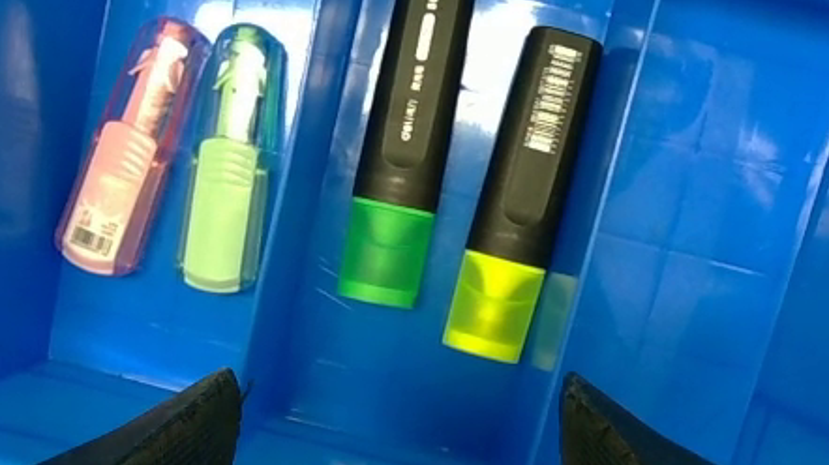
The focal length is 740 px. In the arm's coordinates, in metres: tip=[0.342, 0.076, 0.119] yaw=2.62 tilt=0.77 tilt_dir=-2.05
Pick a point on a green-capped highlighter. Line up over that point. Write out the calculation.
Green-capped highlighter: at (242, 94)
Going straight down, the gripper lands at: (421, 320)
Offset right in the image ~ -0.057 m
Offset up in the image ~ 0.072 m
Image right, in the arm's axes = (cos(yaw), sin(yaw)) = (cos(2.62), sin(2.62)) = (-0.867, 0.498)
Image up, in the arm's axes = (-sin(yaw), cos(yaw)) = (-0.498, -0.867)
Move = offset right * image right + offset up * image up = -0.057 * (-0.867, 0.498) + 0.072 * (-0.498, -0.867) = (0.014, -0.091) m
New position = tip + move = (0.342, 0.076) + (0.014, -0.091) = (0.356, -0.015) m
Distance to move = sqrt(0.014**2 + (-0.091)**2) = 0.092 m
Lined up before the move (within 0.02 m)? 0.092 >= 0.02, so no
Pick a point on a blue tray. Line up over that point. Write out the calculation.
Blue tray: at (796, 231)
Going straight down, the gripper lands at: (421, 320)
Offset right in the image ~ 0.125 m
Offset up in the image ~ 0.031 m
Image right, in the arm's axes = (cos(yaw), sin(yaw)) = (cos(2.62), sin(2.62)) = (-0.867, 0.498)
Image up, in the arm's axes = (-sin(yaw), cos(yaw)) = (-0.498, -0.867)
Move = offset right * image right + offset up * image up = 0.125 * (-0.867, 0.498) + 0.031 * (-0.498, -0.867) = (-0.124, 0.035) m
New position = tip + move = (0.342, 0.076) + (-0.124, 0.035) = (0.218, 0.111) m
Distance to move = sqrt((-0.124)**2 + 0.035**2) = 0.129 m
Lined up before the move (within 0.02 m)? 0.129 >= 0.02, so no
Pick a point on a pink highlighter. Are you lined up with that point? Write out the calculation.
Pink highlighter: at (117, 194)
Going straight down, the gripper lands at: (421, 320)
Offset right in the image ~ -0.096 m
Offset up in the image ~ 0.041 m
Image right, in the arm's axes = (cos(yaw), sin(yaw)) = (cos(2.62), sin(2.62)) = (-0.867, 0.498)
Image up, in the arm's axes = (-sin(yaw), cos(yaw)) = (-0.498, -0.867)
Move = offset right * image right + offset up * image up = -0.096 * (-0.867, 0.498) + 0.041 * (-0.498, -0.867) = (0.063, -0.083) m
New position = tip + move = (0.342, 0.076) + (0.063, -0.083) = (0.405, -0.007) m
Distance to move = sqrt(0.063**2 + (-0.083)**2) = 0.104 m
Lined up (within 0.02 m)? 0.104 >= 0.02, so no
